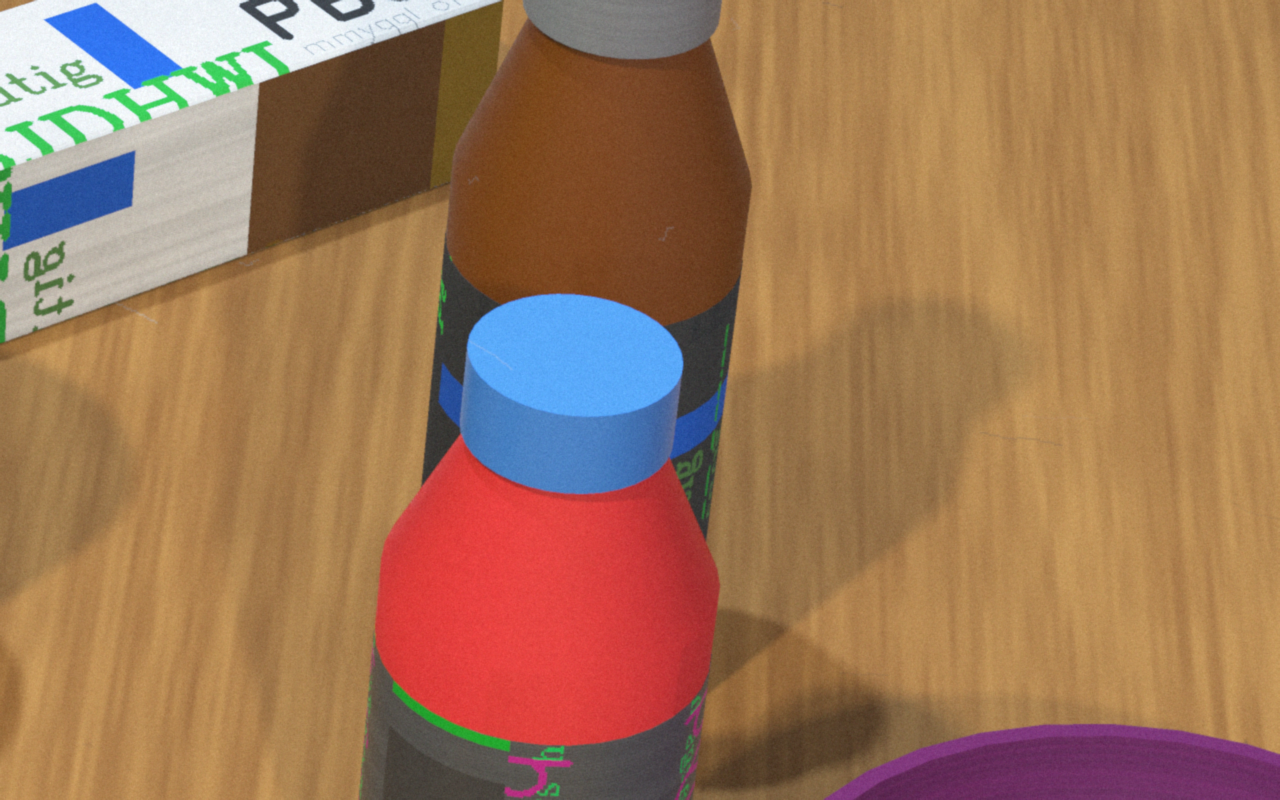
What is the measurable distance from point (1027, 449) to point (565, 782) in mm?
217

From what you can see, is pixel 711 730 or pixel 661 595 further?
pixel 711 730

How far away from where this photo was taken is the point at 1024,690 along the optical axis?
3.094 ft

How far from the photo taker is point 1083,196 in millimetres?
1072

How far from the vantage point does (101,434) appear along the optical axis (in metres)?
0.977

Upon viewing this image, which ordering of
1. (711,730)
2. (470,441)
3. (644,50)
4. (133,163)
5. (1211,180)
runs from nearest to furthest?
(470,441) → (644,50) → (711,730) → (133,163) → (1211,180)

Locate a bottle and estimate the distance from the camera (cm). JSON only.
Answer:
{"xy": [547, 577], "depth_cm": 79.0}

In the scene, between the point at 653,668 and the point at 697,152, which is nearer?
the point at 653,668

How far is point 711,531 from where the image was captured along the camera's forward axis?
0.971 m

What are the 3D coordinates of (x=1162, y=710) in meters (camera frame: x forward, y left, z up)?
(0.942, -0.086, -0.051)

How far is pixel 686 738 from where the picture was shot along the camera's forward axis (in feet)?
2.672

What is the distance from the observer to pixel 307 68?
1.012 meters

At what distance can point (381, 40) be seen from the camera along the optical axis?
3.351 feet

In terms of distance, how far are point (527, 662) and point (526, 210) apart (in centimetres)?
9.5

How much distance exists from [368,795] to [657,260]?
0.096 meters

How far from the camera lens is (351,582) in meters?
0.949

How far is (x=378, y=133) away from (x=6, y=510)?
0.118 metres

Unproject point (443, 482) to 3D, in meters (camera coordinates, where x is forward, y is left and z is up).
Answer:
(0.800, 0.027, -0.012)
